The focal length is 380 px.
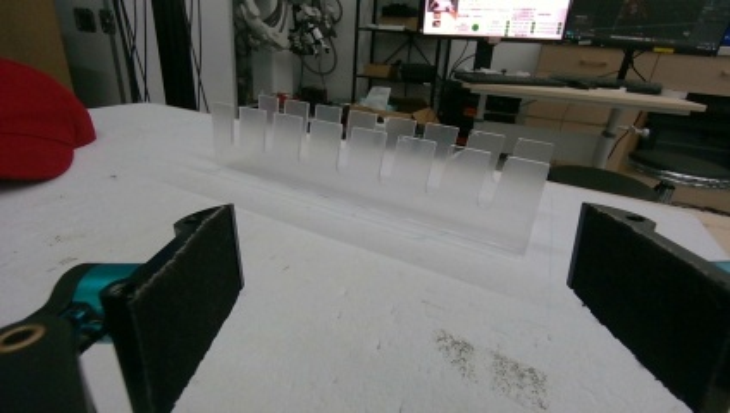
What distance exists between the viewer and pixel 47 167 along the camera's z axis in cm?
32.1

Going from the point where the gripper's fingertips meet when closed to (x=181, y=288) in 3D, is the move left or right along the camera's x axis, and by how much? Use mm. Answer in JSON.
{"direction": "left", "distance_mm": 43}

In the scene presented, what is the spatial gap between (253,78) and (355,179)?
10.841 feet

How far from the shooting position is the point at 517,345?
182 mm

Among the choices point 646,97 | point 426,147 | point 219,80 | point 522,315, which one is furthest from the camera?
point 219,80

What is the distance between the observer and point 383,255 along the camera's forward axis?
0.815 ft

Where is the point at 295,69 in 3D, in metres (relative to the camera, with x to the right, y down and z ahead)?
(-0.648, -1.265, 3.474)

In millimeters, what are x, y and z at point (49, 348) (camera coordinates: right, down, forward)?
(-45, 20, 52)

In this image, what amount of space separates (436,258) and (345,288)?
7.0 cm

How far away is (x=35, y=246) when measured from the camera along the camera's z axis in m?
0.230

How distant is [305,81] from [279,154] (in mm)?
3581

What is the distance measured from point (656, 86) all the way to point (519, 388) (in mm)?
1749

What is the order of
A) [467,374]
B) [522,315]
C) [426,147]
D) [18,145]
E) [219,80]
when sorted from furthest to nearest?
1. [219,80]
2. [18,145]
3. [426,147]
4. [522,315]
5. [467,374]

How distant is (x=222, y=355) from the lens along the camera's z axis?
165 millimetres

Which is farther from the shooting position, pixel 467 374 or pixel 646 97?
pixel 646 97

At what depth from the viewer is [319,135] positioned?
0.305m

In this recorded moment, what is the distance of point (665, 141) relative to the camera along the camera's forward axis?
1908mm

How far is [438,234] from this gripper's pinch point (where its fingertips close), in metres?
0.174

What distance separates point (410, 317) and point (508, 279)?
7.7 centimetres

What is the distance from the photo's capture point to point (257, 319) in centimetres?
18.7

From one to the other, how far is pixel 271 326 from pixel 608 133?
1.898 metres

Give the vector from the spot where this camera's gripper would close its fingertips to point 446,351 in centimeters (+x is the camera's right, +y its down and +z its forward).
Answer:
(3.0, 6.2, 6.3)

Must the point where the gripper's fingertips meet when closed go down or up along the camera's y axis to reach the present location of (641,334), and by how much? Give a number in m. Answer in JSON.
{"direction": "down", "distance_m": 0.018}

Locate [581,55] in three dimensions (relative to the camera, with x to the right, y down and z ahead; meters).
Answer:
(1.239, -0.859, 2.129)

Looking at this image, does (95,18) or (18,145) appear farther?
(95,18)

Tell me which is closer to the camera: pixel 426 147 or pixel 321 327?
pixel 321 327

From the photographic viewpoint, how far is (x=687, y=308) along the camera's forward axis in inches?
2.45
